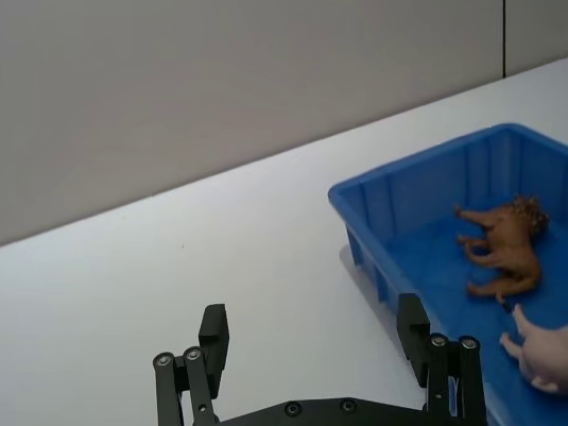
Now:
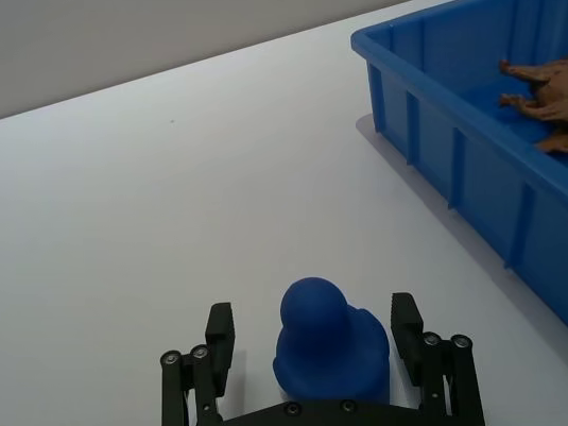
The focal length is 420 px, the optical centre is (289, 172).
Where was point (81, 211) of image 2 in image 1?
[105, 343]
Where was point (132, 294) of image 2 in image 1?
out of view
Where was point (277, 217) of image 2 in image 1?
[270, 353]
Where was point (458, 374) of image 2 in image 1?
on the gripper
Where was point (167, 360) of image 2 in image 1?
on the gripper
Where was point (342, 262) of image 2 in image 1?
hidden
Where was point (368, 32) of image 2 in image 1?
[342, 189]
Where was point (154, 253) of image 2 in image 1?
hidden
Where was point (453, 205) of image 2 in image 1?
hidden
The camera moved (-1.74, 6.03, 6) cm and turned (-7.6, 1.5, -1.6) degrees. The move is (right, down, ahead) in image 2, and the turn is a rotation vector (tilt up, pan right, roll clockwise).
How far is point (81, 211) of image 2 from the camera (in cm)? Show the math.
In image 1: (105, 343)
Lens distortion: small
Without the rotation = (105, 343) rotated by (7.6, -1.5, 1.6) degrees = (96, 278)
Disparity in y = 278 - 211 = 67 px
Pixels from centre = 278 - 172 = 106 px
Depth = (focal length × move down - pixels from centre × move ahead) / disparity = (420 × 6.03 - 106 × 6) / 67 = (2532.6 - 636) / 67 = 1896.6 / 67 = 28.3 cm
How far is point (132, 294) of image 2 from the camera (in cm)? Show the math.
In image 1: out of view, so can't triangulate
Estimated depth ≈ 21.4 cm
